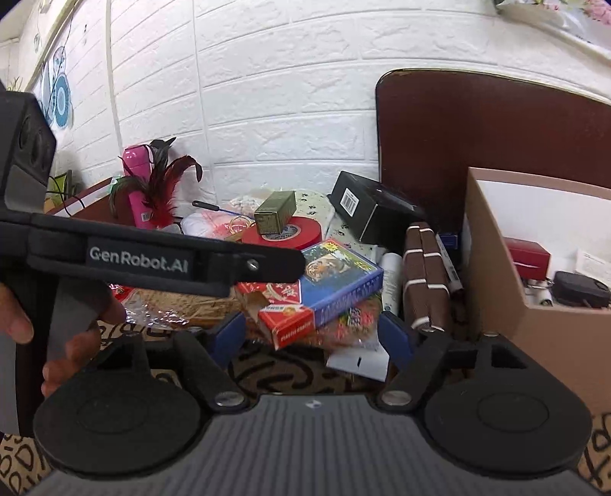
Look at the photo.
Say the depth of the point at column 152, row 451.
About 36 millimetres from the camera.
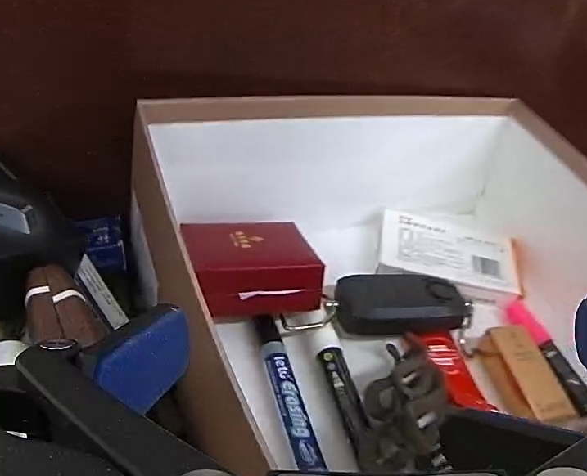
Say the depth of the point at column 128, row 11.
About 326 millimetres from the camera.
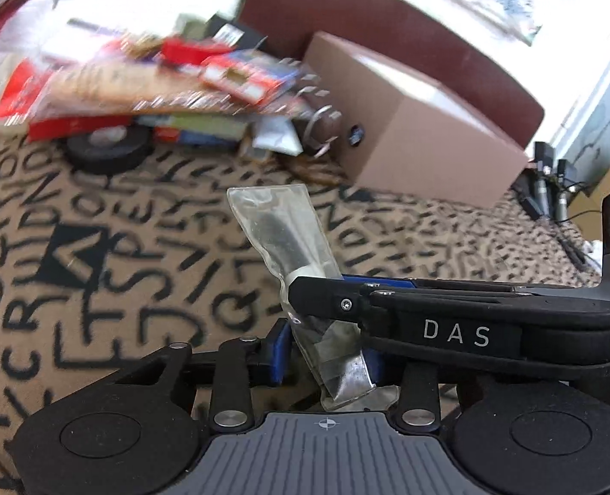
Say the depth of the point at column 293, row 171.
About 307 millimetres from the camera.
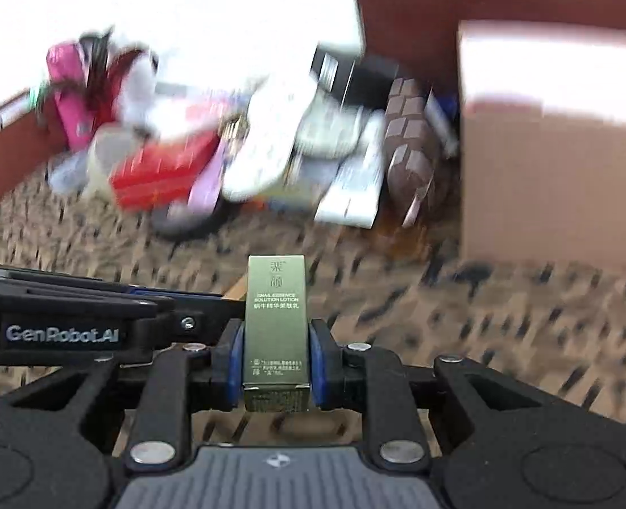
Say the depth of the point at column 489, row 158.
About 236 millimetres from the camera.
